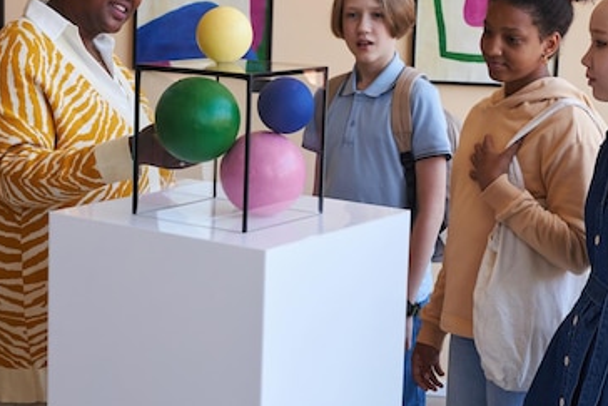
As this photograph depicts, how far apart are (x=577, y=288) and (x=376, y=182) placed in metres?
0.51

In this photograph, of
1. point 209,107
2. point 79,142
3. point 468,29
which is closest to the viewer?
point 209,107

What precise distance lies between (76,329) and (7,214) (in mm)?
529

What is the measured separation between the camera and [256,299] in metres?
1.45

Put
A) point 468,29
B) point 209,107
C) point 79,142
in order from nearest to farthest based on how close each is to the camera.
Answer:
point 209,107
point 79,142
point 468,29

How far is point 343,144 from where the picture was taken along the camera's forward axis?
2.60m

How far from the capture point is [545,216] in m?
2.16

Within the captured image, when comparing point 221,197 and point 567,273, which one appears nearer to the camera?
point 221,197

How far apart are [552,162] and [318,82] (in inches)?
27.3

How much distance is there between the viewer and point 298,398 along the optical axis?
5.06 ft

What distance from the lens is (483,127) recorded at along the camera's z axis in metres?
2.36

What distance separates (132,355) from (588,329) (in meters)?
0.81

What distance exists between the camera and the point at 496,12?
231cm

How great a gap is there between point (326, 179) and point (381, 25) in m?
0.38

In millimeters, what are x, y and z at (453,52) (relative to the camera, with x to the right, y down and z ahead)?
(561, -564, 4189)

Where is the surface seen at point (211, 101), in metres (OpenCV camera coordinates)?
(-0.13, -0.14, 1.54)

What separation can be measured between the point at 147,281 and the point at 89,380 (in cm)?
19

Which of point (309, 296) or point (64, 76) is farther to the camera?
point (64, 76)

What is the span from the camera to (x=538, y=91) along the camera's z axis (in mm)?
2263

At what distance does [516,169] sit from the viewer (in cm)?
229

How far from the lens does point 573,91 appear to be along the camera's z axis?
2277 millimetres

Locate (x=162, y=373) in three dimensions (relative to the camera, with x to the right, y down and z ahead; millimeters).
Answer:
(-196, 236, 1567)
